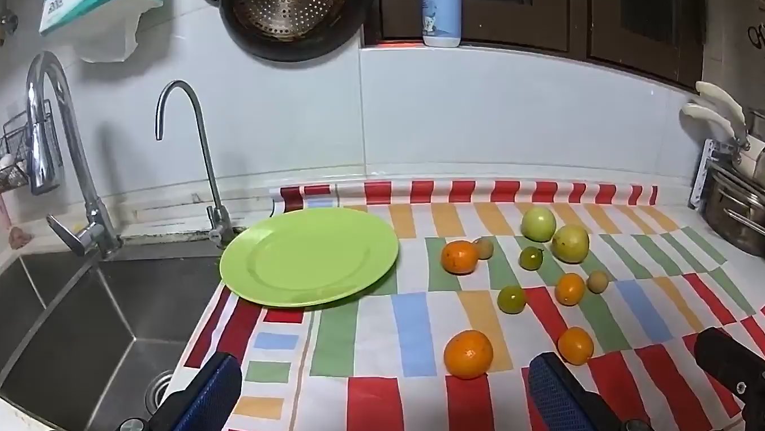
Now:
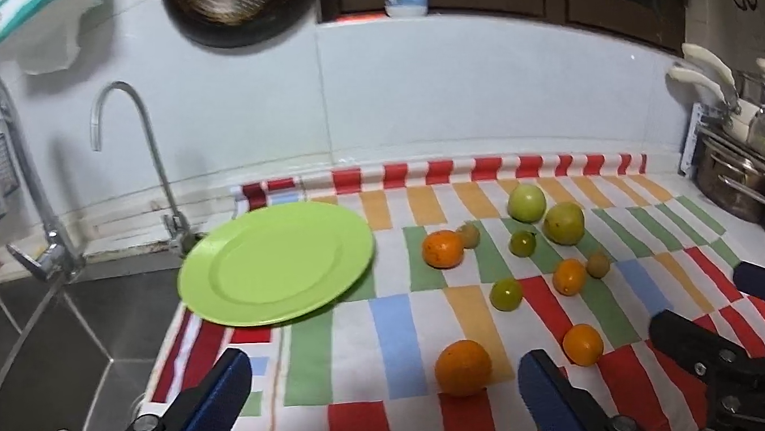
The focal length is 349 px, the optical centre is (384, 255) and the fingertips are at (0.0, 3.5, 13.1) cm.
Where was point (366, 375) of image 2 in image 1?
[384, 356]
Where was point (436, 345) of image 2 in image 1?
[446, 336]
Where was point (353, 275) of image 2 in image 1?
[378, 273]
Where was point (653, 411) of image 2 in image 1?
[638, 410]
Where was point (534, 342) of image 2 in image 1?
[537, 343]
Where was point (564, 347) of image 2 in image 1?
[559, 347]
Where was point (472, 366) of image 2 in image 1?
[476, 354]
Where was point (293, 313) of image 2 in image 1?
[323, 299]
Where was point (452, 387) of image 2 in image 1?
[457, 371]
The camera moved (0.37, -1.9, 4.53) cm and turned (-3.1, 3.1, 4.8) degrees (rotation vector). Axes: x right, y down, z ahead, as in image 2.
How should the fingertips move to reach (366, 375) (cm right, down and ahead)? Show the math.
In image 1: (384, 356)
Lens distortion: small
With the camera's turn undone = (384, 356) rotated by (3.1, -3.1, -4.8) degrees = (373, 336)
Shift in y = 336 - 375 = -39 px
Pixels from centre = 336 - 255 = 81 px
Depth = (focal length * move down - pixels from centre * move ahead) / shift = (349 * (-1.9) - 81 * 4.53) / (-39) = (-663.1 - 366.93) / (-39) = -1030.03 / (-39) = 26.4 cm
Right of the camera ~ -1.4 cm
Down from the camera ~ 9.5 cm
From the fingertips = (right, down, depth) - fingertips = (-1.4, 9.5, 26.4) - (0.0, 3.5, 13.1) = (-1.4, 6.0, 13.3) cm
Would closing now pinch that exact spot? no
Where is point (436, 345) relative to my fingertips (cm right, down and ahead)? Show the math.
In image 1: (446, 336)
Lens distortion: small
With the camera's turn undone = (446, 336) rotated by (3.1, -3.1, -4.8) degrees = (432, 311)
Shift in y = 311 - 345 = -34 px
Pixels from centre = 311 - 255 = 56 px
Depth = (focal length * move down - pixels from centre * move ahead) / shift = (349 * (-1.9) - 56 * 4.53) / (-34) = (-663.1 - 253.68) / (-34) = -916.78 / (-34) = 27.0 cm
Right of the camera ~ 4.1 cm
Down from the camera ~ 7.1 cm
From the fingertips = (right, down, depth) - fingertips = (4.1, 7.1, 27.0) - (0.0, 3.5, 13.1) = (4.1, 3.6, 13.9) cm
Would closing now pinch that exact spot? no
